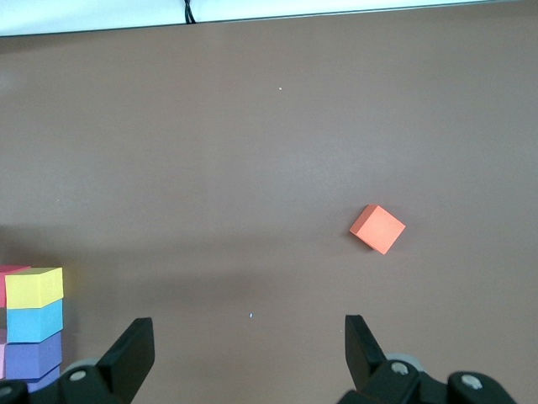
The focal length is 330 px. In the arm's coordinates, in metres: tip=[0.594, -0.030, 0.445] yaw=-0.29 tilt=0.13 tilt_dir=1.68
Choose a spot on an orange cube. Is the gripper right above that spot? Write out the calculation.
Orange cube: at (376, 226)
Spot straight below the gripper: (275, 235)
Error right in the image: about 0.170 m
Error up in the image: about 0.017 m
Image right, in the arm's axes = (cos(yaw), sin(yaw)) = (cos(-0.29), sin(-0.29)) = (0.958, -0.286)
Image up, in the arm's axes = (-sin(yaw), cos(yaw)) = (0.286, 0.958)
Move = error right * image right + error up * image up = 0.170 * (0.958, -0.286) + 0.017 * (0.286, 0.958) = (0.168, -0.032) m
Target = tip + move = (0.594, -0.030) + (0.168, -0.032) = (0.762, -0.062) m
Length of the move = sqrt(0.168^2 + (-0.032)^2) = 0.171 m
Lined up (within 0.02 m)? 0.171 >= 0.02, so no
